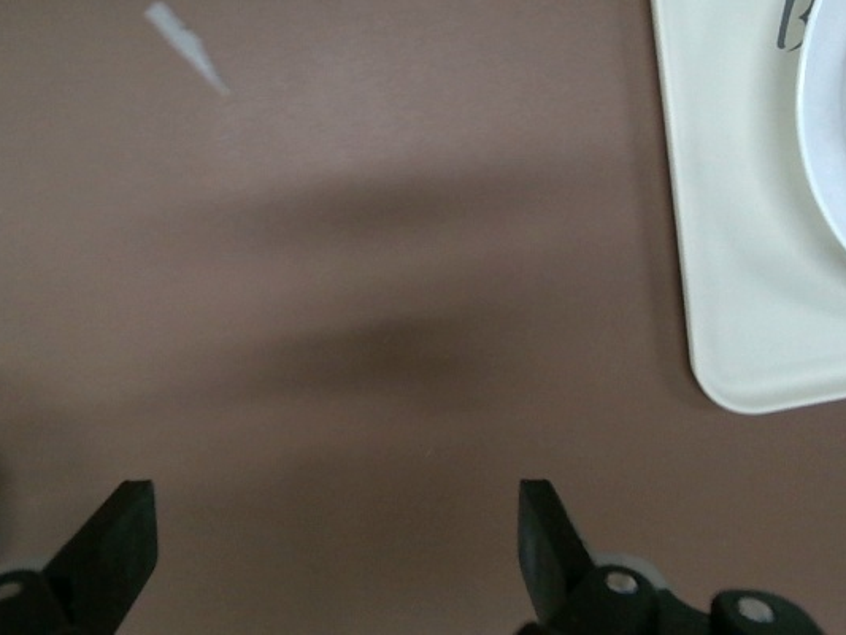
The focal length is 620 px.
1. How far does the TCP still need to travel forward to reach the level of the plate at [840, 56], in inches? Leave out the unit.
5.6
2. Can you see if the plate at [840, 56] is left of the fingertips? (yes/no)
no
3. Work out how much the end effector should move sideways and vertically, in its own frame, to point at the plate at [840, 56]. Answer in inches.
right by 9.1, then up by 5.8
